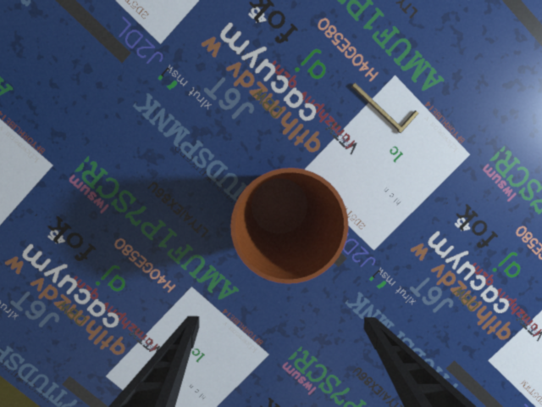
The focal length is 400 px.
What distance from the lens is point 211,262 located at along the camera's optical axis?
37.4cm

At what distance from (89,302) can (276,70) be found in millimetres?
272

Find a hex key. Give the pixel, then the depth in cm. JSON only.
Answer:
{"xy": [383, 112], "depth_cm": 35.8}

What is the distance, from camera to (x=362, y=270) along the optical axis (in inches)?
15.12

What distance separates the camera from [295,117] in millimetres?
359

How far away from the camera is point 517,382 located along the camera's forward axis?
0.41 meters

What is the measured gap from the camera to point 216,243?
372 mm

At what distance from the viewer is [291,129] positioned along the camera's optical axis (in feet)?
1.18

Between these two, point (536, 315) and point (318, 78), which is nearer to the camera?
point (318, 78)

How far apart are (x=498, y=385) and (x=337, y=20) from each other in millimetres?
384

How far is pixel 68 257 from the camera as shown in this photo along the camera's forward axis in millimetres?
366

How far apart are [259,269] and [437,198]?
0.636ft

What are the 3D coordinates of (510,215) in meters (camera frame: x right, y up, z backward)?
(0.224, -0.011, -0.384)

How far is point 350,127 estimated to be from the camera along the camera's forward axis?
36.3 cm

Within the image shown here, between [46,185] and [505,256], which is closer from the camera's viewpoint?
[46,185]

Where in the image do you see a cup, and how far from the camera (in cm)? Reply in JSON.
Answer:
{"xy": [290, 225], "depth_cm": 36.9}

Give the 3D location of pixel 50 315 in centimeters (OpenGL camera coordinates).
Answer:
(-20.6, -10.5, -37.3)

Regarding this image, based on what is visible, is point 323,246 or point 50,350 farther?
point 50,350

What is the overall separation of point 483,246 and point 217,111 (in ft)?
0.91
